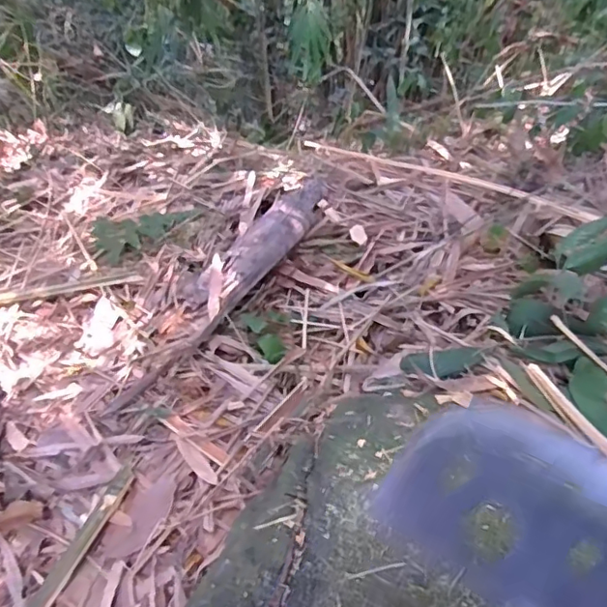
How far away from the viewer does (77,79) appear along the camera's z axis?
1880 millimetres

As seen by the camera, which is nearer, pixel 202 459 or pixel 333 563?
pixel 333 563

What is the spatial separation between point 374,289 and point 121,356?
0.517 metres

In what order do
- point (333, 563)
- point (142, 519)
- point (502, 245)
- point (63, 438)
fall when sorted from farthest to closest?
point (502, 245) → point (63, 438) → point (142, 519) → point (333, 563)

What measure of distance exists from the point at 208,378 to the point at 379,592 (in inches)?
24.67

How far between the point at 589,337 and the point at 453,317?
25.7 cm

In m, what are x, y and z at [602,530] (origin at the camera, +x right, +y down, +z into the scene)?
(0.111, 0.084, 0.204)

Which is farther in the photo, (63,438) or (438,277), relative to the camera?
(438,277)

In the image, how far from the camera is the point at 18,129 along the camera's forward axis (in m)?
1.997

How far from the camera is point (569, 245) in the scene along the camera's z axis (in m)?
0.760

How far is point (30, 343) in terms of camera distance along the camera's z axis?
117.5 centimetres

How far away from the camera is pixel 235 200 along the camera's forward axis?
134.0 cm

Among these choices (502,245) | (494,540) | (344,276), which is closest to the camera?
(494,540)

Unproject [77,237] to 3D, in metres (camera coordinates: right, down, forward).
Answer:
(-0.532, -0.155, 1.343)

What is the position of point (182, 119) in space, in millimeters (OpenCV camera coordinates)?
(-423, -642, 2000)

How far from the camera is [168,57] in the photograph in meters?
1.803

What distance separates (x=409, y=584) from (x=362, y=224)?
1.030 metres

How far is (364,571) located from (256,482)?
0.386 metres

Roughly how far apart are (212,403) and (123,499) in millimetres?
207

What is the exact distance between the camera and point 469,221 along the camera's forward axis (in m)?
1.140

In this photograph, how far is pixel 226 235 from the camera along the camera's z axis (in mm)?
1268

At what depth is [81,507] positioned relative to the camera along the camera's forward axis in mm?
894

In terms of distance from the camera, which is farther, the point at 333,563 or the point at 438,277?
the point at 438,277
